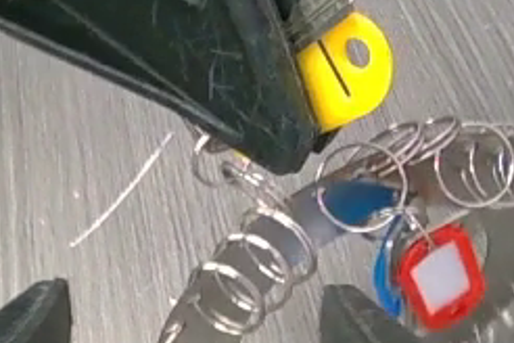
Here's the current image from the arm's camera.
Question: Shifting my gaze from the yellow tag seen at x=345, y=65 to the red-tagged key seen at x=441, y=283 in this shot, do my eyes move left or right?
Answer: right

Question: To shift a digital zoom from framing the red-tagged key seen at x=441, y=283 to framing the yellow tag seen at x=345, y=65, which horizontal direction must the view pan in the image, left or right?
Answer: left

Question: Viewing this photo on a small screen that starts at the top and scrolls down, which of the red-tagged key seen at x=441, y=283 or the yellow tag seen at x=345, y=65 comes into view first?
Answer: the yellow tag

